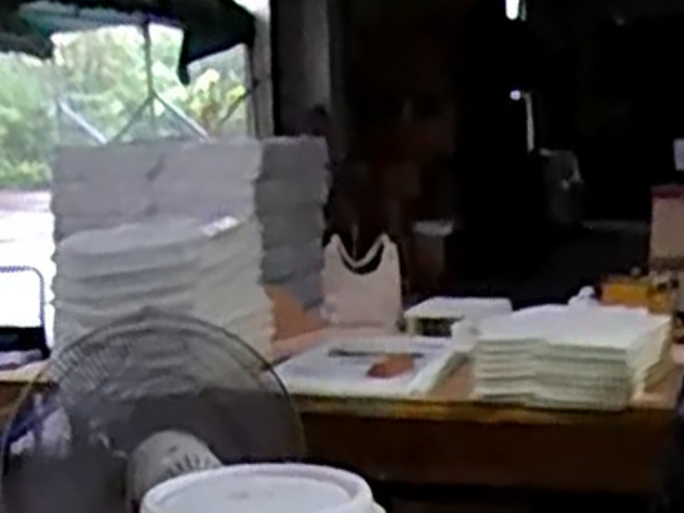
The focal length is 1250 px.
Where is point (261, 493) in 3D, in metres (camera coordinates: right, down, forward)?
(-0.093, 0.273, 1.432)

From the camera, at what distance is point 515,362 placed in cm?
292.3

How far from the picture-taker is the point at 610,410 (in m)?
2.904

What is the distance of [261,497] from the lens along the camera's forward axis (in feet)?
4.628

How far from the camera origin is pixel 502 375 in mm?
2917

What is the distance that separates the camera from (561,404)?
9.599 ft

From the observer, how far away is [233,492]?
1398 mm

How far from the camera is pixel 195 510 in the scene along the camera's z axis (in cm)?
133.5

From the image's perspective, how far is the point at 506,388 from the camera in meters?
2.897

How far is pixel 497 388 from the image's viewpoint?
294.9 centimetres
